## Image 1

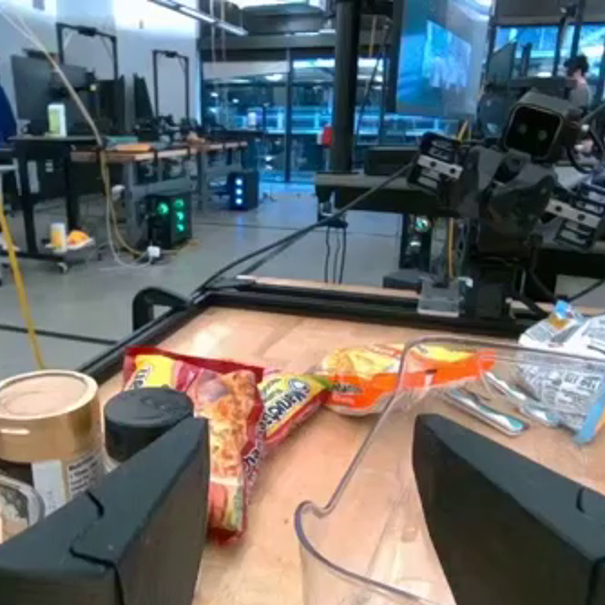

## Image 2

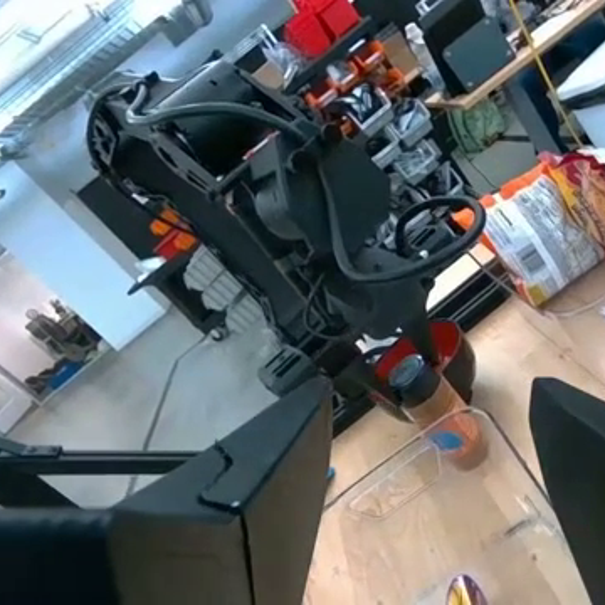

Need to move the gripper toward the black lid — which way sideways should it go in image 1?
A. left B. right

A. left

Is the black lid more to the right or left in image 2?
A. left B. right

B. right

